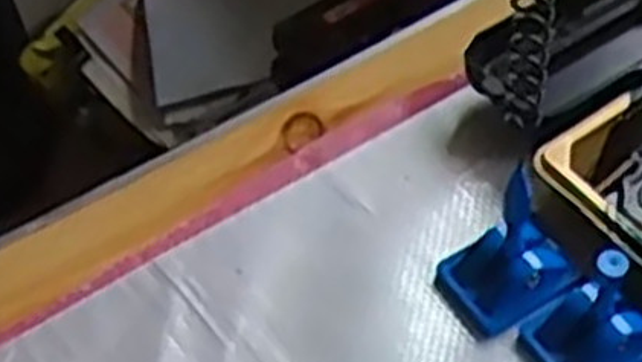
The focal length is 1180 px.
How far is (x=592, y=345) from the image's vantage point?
38.6cm

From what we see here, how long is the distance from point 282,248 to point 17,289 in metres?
0.098

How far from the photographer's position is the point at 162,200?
46.0 cm

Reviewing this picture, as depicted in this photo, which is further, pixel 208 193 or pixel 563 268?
pixel 208 193

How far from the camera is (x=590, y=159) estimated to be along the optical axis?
437 mm

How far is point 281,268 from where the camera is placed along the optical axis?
43.4 centimetres

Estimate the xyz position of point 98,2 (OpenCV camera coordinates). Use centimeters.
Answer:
(-22.7, -18.3, 121.9)

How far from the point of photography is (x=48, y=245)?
1.475 feet

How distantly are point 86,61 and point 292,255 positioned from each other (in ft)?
2.710

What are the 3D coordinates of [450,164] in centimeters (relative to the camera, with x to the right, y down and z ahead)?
(5.1, -0.7, 45.8)

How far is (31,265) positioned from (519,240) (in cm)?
18.1

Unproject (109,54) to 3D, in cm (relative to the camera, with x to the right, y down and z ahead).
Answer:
(-21.3, -12.8, 120.2)

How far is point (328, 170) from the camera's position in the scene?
18.03 inches

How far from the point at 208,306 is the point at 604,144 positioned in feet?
0.523

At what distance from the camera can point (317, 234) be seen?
0.441m

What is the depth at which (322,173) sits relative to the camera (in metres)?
0.457

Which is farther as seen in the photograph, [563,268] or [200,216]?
[200,216]

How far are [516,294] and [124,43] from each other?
2.790ft

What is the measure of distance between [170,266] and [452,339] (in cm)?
10.8

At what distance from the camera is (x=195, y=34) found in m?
1.179
